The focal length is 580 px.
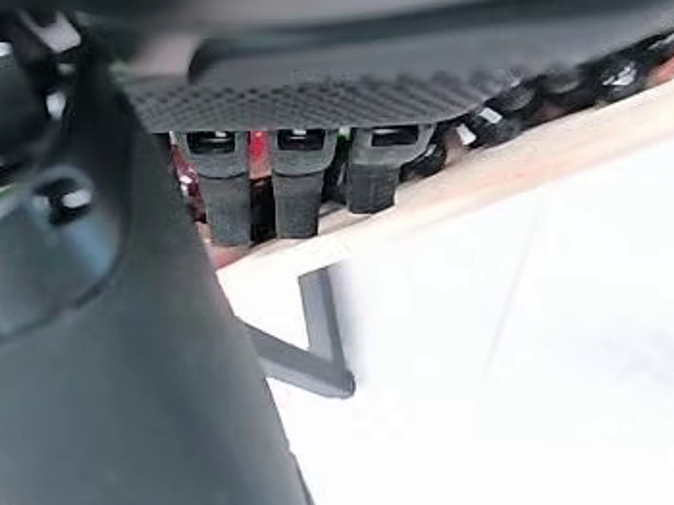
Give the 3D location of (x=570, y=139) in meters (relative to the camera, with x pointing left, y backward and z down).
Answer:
(-0.057, -0.163, -0.028)

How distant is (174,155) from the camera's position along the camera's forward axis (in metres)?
0.12

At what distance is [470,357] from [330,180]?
0.44 meters

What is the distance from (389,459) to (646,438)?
202 mm

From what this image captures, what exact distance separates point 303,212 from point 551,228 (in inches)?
18.66

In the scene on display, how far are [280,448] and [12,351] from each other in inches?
1.56

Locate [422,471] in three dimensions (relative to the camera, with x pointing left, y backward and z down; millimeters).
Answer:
(-76, -538, 200)

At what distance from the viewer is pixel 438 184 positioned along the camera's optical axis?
0.16 metres

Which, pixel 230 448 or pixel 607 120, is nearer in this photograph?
pixel 230 448

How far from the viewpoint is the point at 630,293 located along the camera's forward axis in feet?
1.73

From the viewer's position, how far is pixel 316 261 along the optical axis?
0.16 metres

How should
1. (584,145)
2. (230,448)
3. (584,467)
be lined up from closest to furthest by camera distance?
(230,448) → (584,145) → (584,467)

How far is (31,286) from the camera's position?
0.05m

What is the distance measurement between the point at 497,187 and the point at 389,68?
3.77 inches

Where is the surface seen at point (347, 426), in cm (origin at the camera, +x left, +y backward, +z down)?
(-1.0, -58.2, 17.5)

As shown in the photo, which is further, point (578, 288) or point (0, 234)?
point (578, 288)

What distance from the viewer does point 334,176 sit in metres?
0.15

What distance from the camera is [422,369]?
0.57m

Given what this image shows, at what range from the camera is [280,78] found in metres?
0.07

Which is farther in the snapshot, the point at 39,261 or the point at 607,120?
the point at 607,120

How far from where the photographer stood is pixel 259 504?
0.233ft

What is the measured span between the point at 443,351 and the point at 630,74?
16.22 inches

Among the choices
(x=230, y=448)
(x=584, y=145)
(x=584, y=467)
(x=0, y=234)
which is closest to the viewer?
(x=0, y=234)
